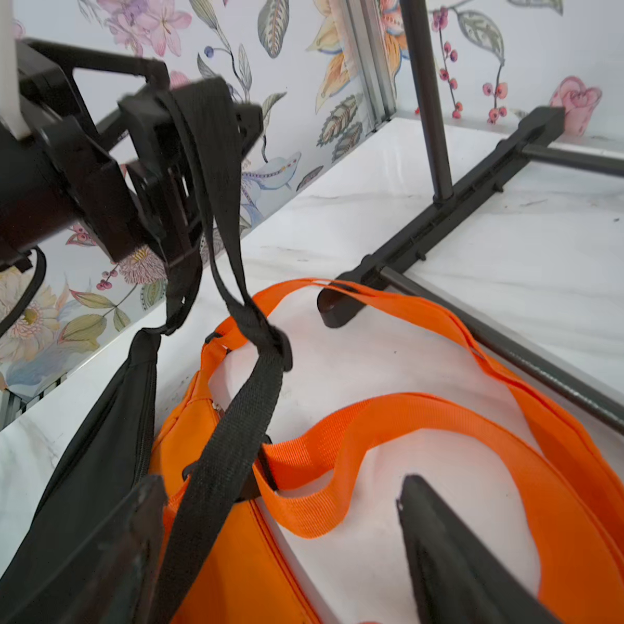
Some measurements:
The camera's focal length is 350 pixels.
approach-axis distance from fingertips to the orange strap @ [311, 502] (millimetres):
68
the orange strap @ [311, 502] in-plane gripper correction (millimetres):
right 17 and down 99
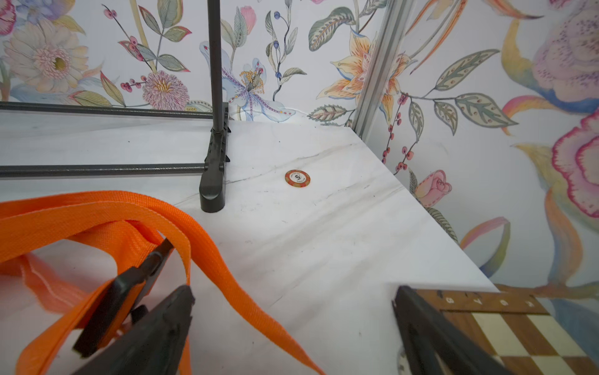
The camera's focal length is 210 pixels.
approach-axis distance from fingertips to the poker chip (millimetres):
229
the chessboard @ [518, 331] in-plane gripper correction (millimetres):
right 165 and down 74
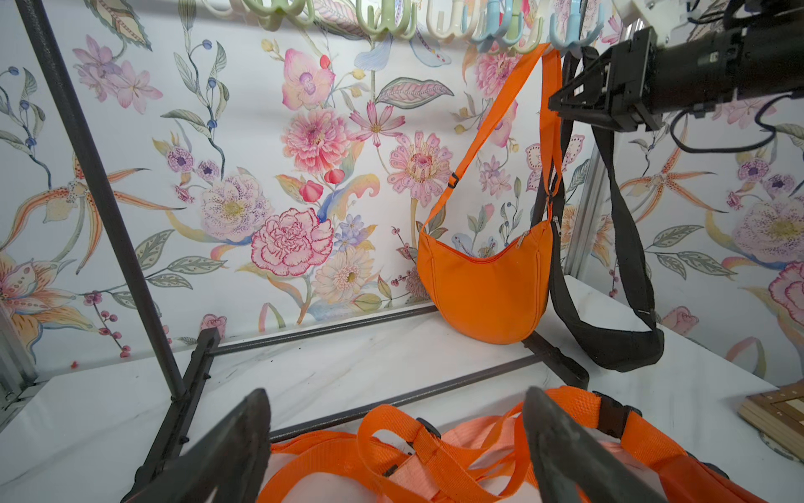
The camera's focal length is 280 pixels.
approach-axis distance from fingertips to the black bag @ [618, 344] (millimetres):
227
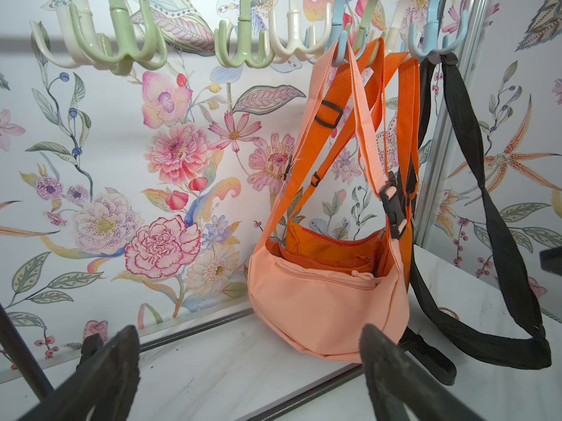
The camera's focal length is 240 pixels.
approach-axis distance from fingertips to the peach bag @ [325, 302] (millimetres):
225
